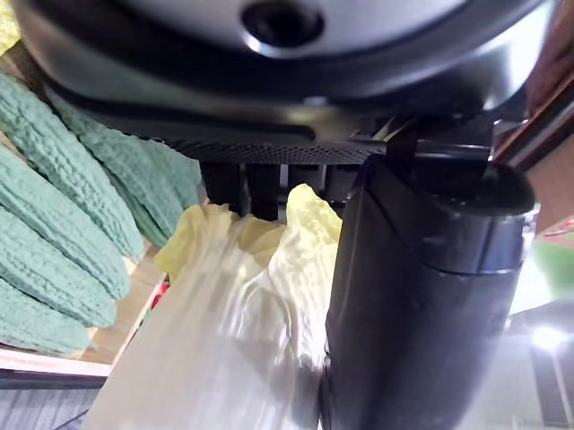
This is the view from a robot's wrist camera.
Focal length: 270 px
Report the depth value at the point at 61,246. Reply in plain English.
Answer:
Relative to the camera, the point at 61,246 sits at a depth of 30.4 cm.
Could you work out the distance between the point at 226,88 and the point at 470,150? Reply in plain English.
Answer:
The 3D distance between the point at 226,88 and the point at 470,150 comes to 4.3 cm.
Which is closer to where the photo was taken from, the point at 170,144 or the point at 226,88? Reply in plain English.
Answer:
Between the point at 170,144 and the point at 226,88, the one that comes first in depth is the point at 226,88.
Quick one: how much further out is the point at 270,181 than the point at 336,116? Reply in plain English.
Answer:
Seen from the camera, the point at 270,181 lies further off than the point at 336,116 by about 6.8 cm.
